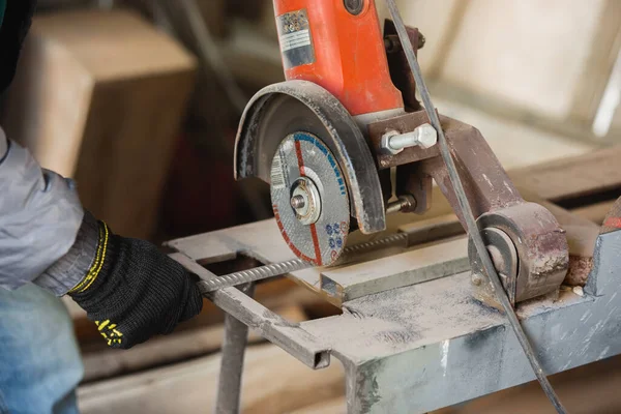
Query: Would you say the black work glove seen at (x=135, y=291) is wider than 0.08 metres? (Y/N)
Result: Y.
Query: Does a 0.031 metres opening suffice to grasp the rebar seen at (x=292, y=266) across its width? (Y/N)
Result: Y.
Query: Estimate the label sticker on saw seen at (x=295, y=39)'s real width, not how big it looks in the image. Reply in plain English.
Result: I'd estimate 0.04 metres.
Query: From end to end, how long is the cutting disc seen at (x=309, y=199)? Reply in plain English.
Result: That's around 0.15 metres.
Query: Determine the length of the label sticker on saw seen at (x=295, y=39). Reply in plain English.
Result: 0.06 metres or so.
